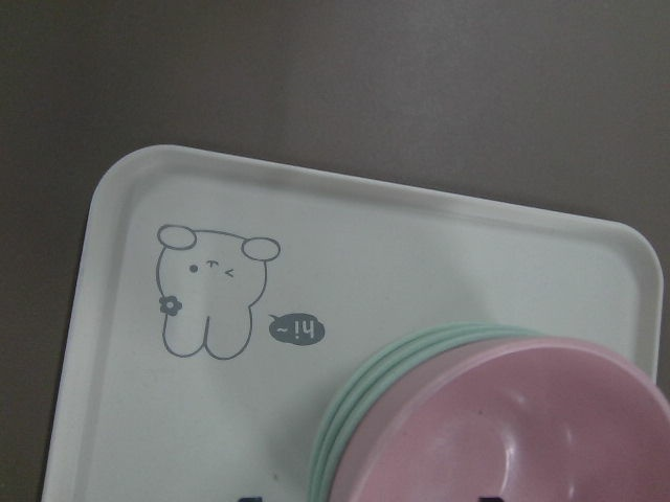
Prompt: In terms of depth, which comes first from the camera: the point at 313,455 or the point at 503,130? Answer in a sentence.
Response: Of the point at 313,455 and the point at 503,130, the one in front from the camera's view is the point at 313,455.

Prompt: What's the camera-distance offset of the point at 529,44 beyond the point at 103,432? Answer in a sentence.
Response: The front-to-back separation from the point at 103,432 back to the point at 529,44 is 2.3 inches.

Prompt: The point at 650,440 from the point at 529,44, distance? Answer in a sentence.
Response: Going straight from the point at 650,440 to the point at 529,44 covers 8.6 inches.

